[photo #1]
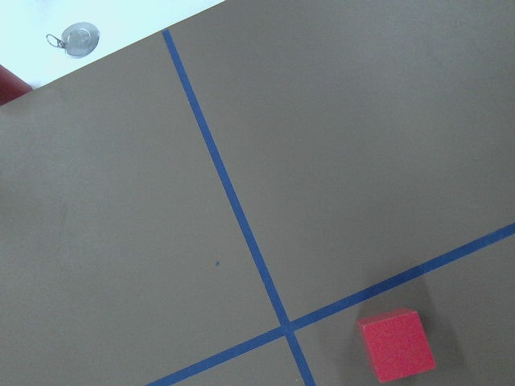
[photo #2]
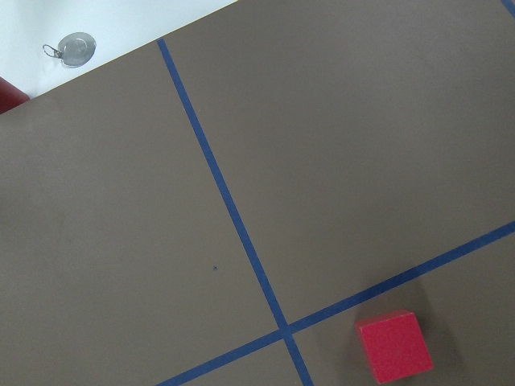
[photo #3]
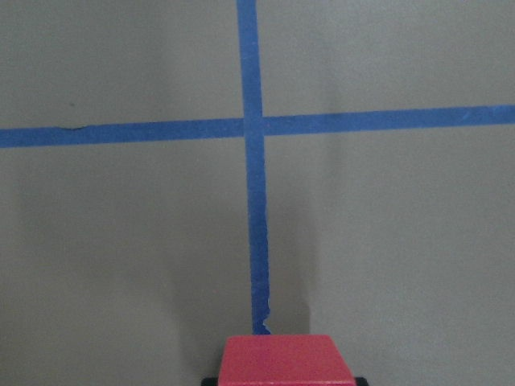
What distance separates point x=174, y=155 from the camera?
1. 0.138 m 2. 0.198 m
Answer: 2
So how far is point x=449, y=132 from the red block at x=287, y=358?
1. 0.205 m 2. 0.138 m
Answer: 2
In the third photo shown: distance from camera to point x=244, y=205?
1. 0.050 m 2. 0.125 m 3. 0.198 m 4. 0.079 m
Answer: 3
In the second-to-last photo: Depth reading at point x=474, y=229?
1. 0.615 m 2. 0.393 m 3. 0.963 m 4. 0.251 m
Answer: 2
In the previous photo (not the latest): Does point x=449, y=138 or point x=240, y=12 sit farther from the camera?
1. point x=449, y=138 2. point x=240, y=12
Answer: 2
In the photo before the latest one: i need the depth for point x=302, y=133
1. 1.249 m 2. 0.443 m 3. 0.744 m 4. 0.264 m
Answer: 2
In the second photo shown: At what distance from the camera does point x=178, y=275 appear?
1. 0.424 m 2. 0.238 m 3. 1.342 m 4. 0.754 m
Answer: 1
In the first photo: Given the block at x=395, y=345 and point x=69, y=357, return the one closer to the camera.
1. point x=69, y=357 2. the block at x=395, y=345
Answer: 2
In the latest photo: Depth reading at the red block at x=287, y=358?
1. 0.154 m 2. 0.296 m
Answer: 1
